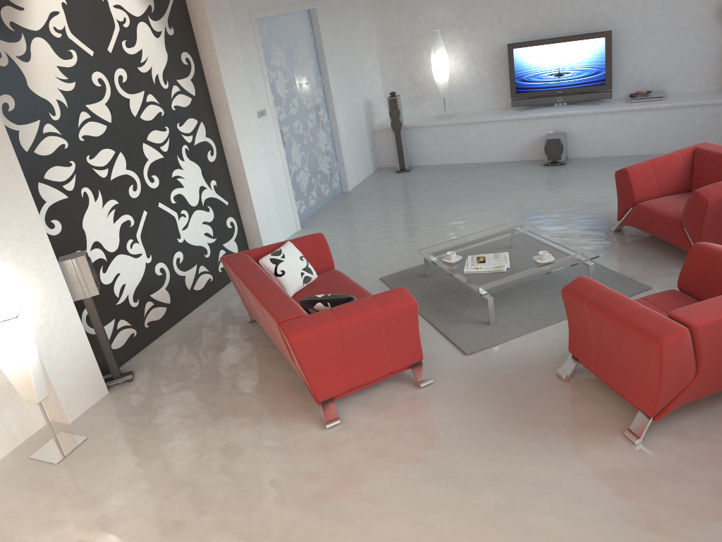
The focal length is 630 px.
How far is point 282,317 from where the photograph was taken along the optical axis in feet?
13.1

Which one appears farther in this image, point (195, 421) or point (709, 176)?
point (709, 176)

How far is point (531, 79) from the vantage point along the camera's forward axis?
8805 mm

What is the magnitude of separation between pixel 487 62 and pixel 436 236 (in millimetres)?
3711

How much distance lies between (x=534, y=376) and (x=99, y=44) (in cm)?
421

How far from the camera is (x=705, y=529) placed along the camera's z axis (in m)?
2.91

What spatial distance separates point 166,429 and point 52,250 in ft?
4.97

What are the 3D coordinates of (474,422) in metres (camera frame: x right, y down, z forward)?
(0.70, 0.94, 3.89)

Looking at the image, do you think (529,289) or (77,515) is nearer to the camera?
(77,515)

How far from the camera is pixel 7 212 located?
4144 mm

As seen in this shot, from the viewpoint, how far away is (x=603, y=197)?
23.3ft

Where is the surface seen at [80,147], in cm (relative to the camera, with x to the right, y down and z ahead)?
(-219, -96, 488)

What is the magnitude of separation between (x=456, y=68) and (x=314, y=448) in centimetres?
710

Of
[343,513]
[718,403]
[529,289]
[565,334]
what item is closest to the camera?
[343,513]

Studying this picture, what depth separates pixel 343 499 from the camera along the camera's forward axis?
11.4ft

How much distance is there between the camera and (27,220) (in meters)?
4.28

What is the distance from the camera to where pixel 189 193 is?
6.01 metres

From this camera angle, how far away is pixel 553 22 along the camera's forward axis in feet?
28.2

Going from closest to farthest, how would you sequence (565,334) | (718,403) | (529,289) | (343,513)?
(343,513)
(718,403)
(565,334)
(529,289)

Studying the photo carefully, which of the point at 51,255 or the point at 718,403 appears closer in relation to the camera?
the point at 718,403

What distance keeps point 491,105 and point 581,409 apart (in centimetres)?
655

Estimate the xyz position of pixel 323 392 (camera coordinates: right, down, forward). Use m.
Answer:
(-0.25, 0.80, 4.09)

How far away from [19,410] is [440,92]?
704 cm
